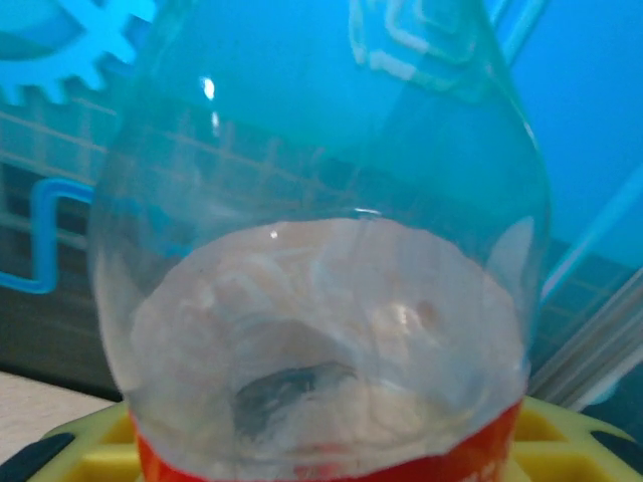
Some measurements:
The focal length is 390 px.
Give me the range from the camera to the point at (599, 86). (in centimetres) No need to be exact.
28cm.
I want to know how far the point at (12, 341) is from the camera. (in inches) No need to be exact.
18in.
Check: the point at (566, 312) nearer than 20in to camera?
Yep.
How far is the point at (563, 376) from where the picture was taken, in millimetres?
401mm.
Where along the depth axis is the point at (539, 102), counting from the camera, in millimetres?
286mm.
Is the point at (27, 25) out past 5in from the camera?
Yep.
